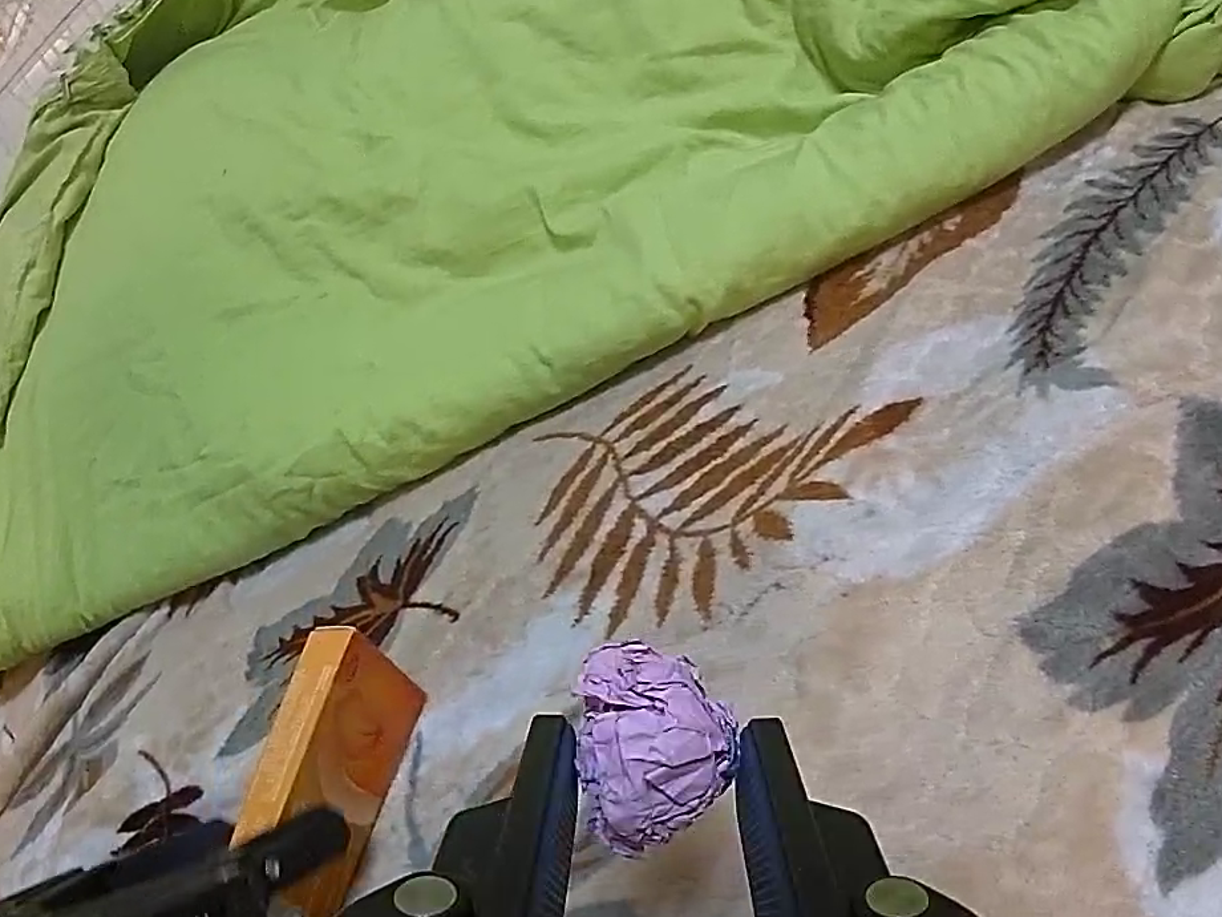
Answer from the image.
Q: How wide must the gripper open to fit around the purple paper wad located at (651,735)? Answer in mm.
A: 23 millimetres.
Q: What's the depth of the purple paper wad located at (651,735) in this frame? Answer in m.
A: 0.11 metres.
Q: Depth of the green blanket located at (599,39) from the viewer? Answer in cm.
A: 43 centimetres.
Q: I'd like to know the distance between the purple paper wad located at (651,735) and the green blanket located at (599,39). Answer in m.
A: 0.46 metres.
